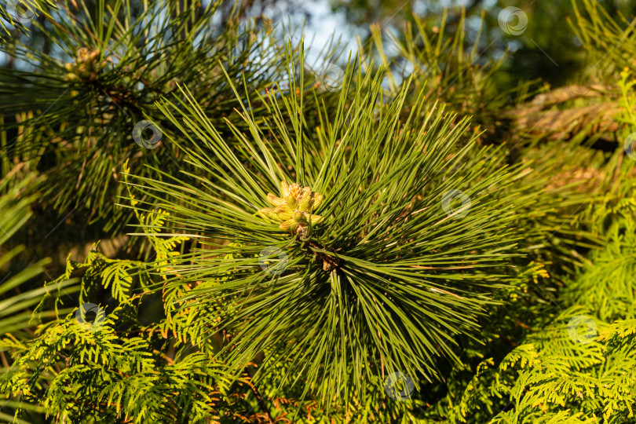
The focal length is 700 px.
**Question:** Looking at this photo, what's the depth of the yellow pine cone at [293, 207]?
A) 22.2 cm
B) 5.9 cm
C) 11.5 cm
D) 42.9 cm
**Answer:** D)

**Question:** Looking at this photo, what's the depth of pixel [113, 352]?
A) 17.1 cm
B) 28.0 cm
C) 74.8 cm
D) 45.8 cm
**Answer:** D)

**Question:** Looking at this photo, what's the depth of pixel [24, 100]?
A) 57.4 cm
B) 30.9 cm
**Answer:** A)

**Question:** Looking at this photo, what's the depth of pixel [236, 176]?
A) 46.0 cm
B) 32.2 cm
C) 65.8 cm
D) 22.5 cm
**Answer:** A)

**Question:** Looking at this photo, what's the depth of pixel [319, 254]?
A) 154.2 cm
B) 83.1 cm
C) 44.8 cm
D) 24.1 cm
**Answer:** C)

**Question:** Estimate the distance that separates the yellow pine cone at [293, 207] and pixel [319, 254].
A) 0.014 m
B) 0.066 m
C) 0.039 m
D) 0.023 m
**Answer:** C)

